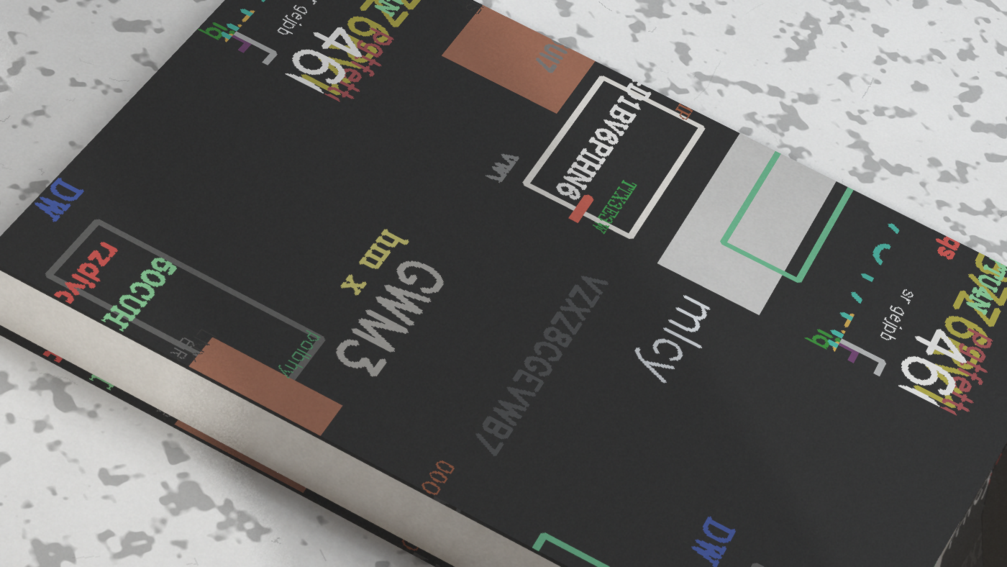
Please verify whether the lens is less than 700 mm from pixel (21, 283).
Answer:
Yes.
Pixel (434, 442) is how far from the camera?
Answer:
~513 mm.
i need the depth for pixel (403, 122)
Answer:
~573 mm.
